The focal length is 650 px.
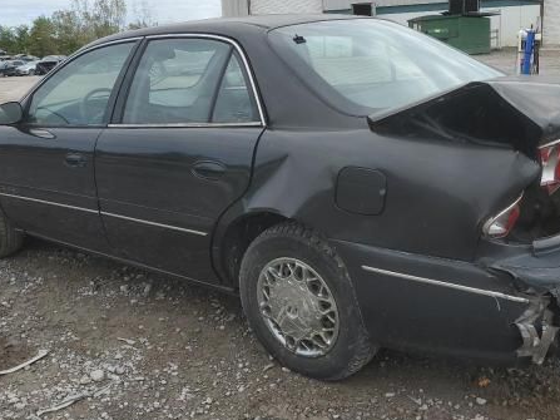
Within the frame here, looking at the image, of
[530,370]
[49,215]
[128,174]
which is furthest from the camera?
[49,215]

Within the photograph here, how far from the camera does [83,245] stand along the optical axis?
156 inches

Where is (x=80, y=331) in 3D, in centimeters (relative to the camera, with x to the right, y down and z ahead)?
(-108, 66, 360)

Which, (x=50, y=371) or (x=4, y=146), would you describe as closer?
(x=50, y=371)

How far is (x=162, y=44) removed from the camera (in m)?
3.49

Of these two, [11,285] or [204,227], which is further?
[11,285]

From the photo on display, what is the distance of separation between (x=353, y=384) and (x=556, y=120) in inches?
55.8

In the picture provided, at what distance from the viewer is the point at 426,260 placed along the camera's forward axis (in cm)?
234

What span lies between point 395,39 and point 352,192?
1306 mm

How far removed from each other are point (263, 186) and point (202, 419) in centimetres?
100

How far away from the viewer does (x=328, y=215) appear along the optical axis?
2.57 metres

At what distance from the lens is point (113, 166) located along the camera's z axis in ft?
11.5

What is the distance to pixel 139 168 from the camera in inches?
132

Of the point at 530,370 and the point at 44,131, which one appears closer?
the point at 530,370

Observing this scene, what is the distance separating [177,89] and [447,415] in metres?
2.01

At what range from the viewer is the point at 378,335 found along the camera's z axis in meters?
2.60

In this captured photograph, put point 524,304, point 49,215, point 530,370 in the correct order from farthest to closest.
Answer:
point 49,215 > point 530,370 > point 524,304

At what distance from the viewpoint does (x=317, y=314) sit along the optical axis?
9.08 feet

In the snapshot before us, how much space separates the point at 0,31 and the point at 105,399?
7956 cm

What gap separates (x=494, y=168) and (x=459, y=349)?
69 centimetres

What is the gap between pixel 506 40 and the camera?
30576mm

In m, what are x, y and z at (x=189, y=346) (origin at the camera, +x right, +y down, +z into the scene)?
(-0.45, 0.69, 3.34)

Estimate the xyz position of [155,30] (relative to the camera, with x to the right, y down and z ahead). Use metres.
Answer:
(-0.68, -0.98, 3.60)
